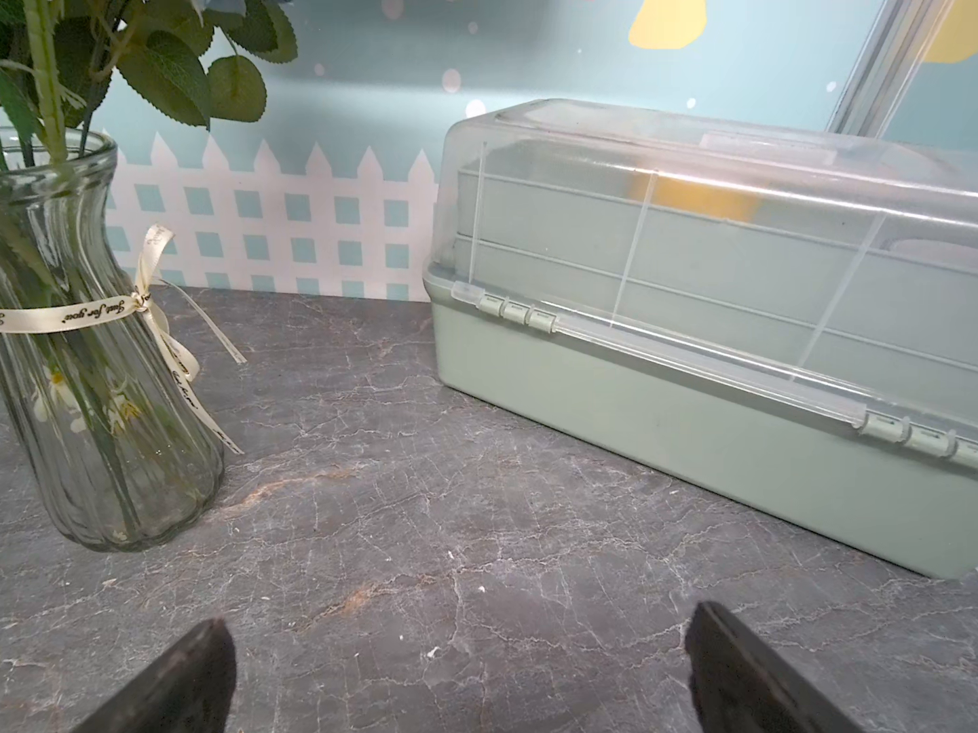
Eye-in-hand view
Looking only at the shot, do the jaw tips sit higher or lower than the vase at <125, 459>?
The jaw tips are lower in the shot.

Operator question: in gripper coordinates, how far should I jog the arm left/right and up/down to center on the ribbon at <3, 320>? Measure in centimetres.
You'd move 21.6 centimetres left and 2.0 centimetres up.

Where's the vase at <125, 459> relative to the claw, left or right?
From what I can see, left.

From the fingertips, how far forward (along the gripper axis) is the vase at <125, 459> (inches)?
It's 6.1 inches.

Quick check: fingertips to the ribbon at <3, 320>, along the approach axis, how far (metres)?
0.145 metres along the approach axis.

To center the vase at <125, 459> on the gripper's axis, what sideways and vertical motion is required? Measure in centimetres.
Shift 19.1 centimetres left and 6.1 centimetres down.

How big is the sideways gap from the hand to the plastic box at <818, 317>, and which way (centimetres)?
Something like 21.3 centimetres right.

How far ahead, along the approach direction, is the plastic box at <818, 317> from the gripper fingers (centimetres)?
Roughly 19.7 centimetres ahead of the tips.

